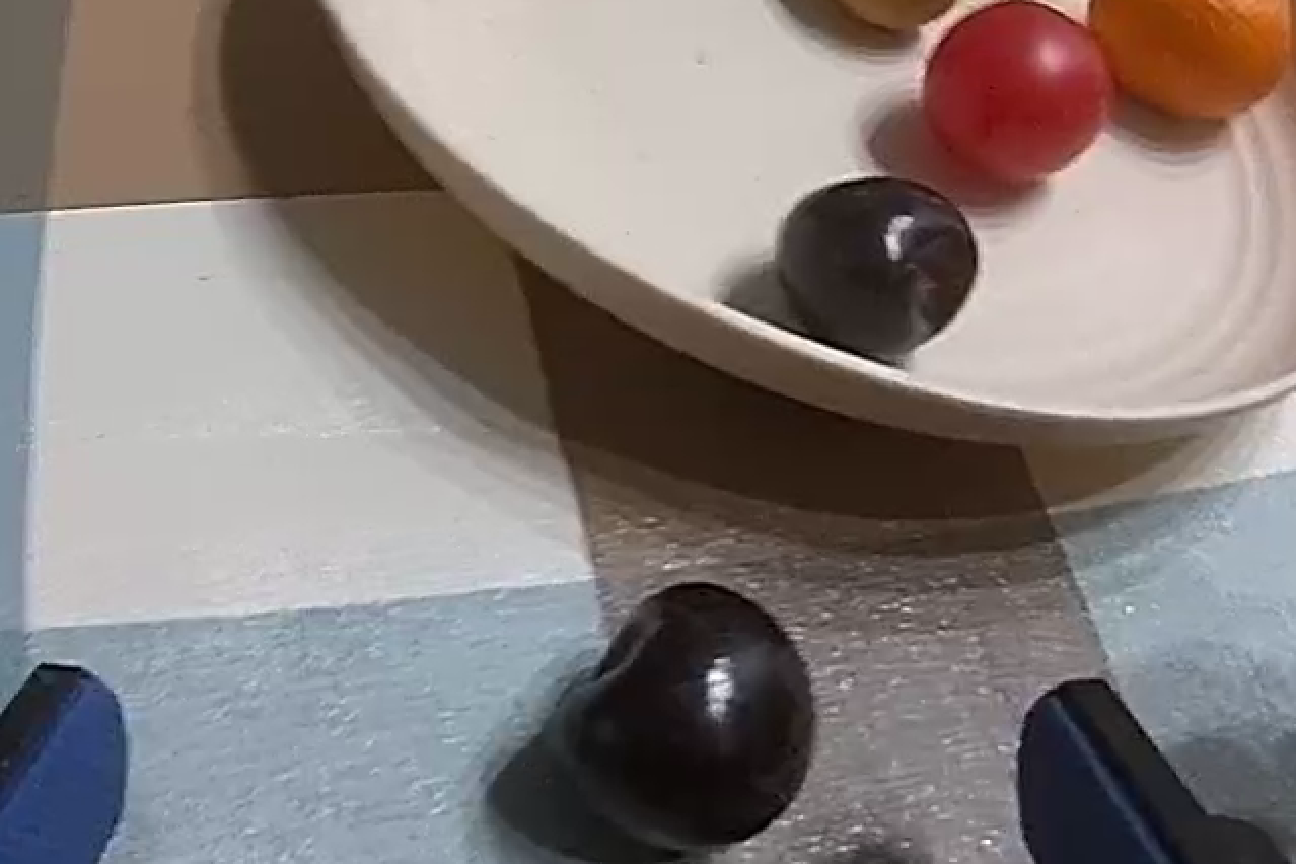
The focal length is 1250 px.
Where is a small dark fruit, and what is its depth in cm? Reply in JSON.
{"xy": [684, 731], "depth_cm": 11.3}
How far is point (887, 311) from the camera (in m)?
0.153
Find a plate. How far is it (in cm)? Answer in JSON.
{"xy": [627, 98], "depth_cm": 19.3}
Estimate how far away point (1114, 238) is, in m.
0.194
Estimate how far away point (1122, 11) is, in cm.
20.6
